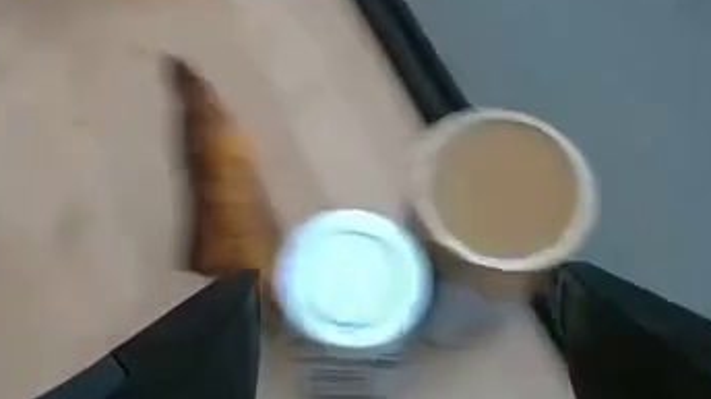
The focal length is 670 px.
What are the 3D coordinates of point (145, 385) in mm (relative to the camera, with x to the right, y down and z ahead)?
(-21, 19, 67)

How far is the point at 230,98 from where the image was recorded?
0.36 metres

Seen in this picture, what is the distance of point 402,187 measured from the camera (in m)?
0.34

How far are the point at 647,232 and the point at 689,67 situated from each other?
1.330 feet

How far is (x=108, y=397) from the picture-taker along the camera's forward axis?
65 millimetres

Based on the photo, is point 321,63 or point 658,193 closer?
point 321,63

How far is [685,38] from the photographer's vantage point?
142.5 cm

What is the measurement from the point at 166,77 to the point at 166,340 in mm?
307

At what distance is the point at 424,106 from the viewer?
0.35m

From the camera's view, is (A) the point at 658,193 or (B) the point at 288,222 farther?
(A) the point at 658,193

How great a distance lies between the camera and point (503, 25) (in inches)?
56.05

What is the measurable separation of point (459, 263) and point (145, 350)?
0.15 metres

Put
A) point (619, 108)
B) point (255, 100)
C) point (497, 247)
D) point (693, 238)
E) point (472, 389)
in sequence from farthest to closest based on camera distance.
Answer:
point (619, 108) > point (693, 238) > point (255, 100) > point (472, 389) > point (497, 247)

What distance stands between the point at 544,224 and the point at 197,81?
0.13m

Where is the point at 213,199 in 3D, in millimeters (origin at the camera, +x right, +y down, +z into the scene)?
(-48, 0, 224)

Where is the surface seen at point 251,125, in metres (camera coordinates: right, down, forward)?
(-0.055, -0.039, 0.351)

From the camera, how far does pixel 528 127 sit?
8.95 inches

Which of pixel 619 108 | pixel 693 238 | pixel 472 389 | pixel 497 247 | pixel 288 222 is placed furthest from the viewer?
pixel 619 108

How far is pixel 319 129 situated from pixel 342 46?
0.181 feet

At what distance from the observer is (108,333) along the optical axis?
302mm

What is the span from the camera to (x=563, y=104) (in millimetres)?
1343

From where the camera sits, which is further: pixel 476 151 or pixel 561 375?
pixel 561 375

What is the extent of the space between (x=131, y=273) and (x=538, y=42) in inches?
49.23
